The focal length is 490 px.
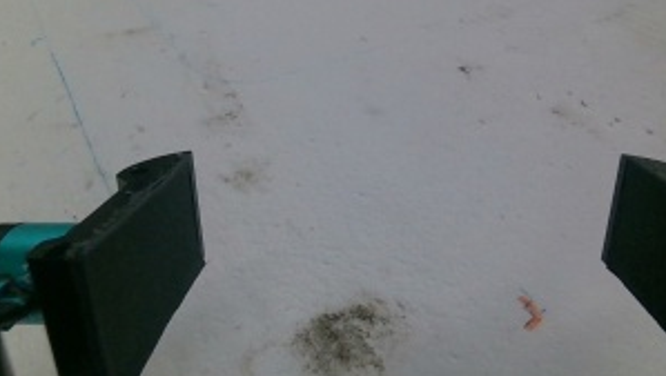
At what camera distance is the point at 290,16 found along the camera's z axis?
0.279 m

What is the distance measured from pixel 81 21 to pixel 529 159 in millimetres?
246

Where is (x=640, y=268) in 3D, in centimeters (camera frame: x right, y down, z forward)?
(5.7, 1.5, 8.7)

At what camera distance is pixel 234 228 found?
16.4cm

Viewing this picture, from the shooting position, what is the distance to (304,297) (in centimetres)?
14.5

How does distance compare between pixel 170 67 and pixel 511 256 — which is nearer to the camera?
pixel 511 256

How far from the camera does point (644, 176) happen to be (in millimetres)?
86

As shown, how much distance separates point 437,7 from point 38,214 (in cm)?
23.9

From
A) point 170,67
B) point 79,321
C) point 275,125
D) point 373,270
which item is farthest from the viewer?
point 170,67

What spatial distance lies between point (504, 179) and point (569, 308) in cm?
5.7

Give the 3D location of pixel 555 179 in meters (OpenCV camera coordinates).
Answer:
(0.086, -0.003, 0.182)

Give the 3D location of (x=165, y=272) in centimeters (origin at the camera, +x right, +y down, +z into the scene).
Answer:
(-2.9, 1.5, 8.7)

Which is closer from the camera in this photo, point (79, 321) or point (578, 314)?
point (79, 321)

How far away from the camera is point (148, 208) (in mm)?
82

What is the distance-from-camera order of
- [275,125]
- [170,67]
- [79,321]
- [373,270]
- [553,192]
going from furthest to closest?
[170,67], [275,125], [553,192], [373,270], [79,321]

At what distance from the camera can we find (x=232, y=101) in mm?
217

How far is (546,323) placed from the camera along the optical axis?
138 mm

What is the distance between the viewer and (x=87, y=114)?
0.208 metres

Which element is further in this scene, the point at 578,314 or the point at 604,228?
the point at 604,228

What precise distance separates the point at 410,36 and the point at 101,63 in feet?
0.524

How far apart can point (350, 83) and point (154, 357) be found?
14.6 centimetres

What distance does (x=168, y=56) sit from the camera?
244 millimetres

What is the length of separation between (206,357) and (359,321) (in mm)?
42
